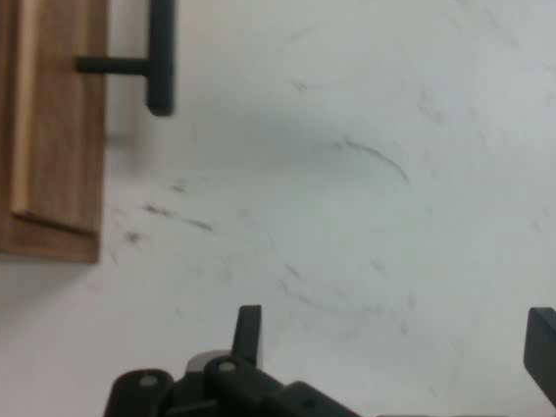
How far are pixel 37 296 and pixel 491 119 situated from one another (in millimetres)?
324

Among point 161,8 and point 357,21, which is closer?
point 161,8

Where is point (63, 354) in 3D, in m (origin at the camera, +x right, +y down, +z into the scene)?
(-0.138, 0.094, 0.388)

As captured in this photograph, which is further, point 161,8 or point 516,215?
point 516,215

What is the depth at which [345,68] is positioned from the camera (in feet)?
1.352

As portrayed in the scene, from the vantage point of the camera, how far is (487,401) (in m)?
0.378

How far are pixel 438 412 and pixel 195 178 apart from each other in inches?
8.69

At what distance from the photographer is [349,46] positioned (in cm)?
41.4

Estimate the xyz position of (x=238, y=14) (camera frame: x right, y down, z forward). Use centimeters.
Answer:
(-2.7, -13.7, 42.1)

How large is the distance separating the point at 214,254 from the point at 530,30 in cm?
26.8

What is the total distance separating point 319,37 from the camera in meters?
0.416

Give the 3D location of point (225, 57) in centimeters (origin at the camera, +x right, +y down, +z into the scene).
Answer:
(-3.7, -10.5, 41.6)

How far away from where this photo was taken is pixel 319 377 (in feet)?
1.254

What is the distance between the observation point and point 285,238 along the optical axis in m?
0.395

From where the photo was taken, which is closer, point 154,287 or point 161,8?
point 161,8

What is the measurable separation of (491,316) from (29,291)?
11.89 inches

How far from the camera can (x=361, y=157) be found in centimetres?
40.1

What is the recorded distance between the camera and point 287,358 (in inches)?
15.12

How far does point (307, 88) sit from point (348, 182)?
0.071 m

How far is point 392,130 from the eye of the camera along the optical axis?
1.323 ft

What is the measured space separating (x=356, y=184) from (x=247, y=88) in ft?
0.330
